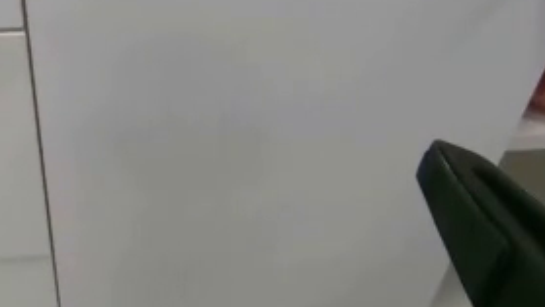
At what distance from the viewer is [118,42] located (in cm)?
43.4

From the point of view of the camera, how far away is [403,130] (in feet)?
1.810

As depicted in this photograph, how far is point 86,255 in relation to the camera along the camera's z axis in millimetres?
542

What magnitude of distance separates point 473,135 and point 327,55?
16.5 centimetres

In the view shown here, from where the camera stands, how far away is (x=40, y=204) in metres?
0.498

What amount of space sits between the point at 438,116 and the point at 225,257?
211mm

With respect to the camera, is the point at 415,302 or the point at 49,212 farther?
the point at 415,302

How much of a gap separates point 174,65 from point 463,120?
0.811ft

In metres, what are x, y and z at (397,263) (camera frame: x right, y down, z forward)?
(0.118, 0.108, 0.659)

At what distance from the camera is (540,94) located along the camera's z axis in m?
0.651

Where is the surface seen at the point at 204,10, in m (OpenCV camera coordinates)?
(-0.047, -0.094, 0.438)

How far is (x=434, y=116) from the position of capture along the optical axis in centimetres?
55.3

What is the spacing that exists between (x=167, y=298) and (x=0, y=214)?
0.600 feet

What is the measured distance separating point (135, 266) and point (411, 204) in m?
0.252

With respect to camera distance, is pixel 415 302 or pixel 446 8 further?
pixel 415 302

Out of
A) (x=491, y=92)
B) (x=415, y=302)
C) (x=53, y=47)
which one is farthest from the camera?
(x=415, y=302)

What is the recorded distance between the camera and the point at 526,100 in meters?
0.573

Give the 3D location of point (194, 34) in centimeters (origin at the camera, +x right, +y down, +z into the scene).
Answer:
(-5.4, -8.1, 44.5)

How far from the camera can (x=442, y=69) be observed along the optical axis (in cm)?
52.7

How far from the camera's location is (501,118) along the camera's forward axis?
0.577 m

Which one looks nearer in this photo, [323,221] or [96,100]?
[96,100]

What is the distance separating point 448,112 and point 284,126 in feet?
0.439

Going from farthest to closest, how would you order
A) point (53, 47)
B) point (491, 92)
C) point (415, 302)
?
point (415, 302)
point (491, 92)
point (53, 47)
